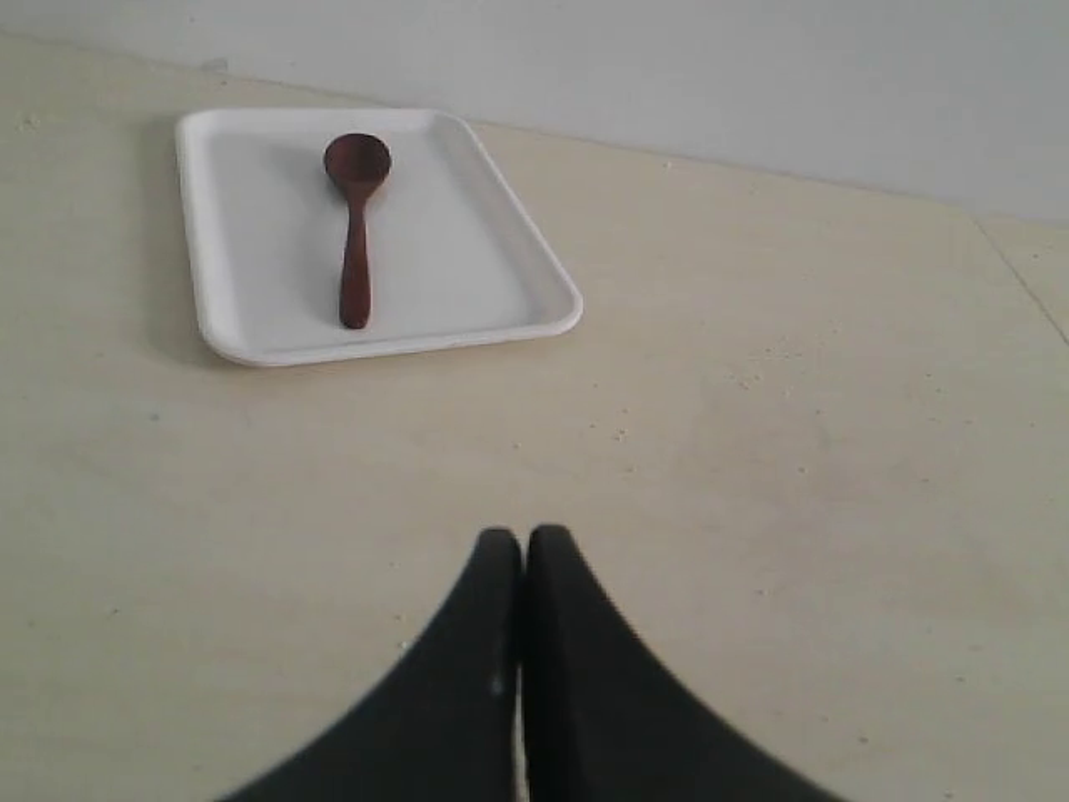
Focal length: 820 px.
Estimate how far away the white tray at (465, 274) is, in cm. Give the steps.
Actual span ≈ 19.9 cm
Edge pixels: (189, 244), (521, 209)
Span in pixels = √((521 − 189)² + (244 − 209)²) = 334 px
Distance = focal length × actual span / span in pixels = 820 × 19.9 / 334 = 48.9 cm
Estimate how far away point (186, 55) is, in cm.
61.4
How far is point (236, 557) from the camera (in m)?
0.31
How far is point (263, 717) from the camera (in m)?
0.27
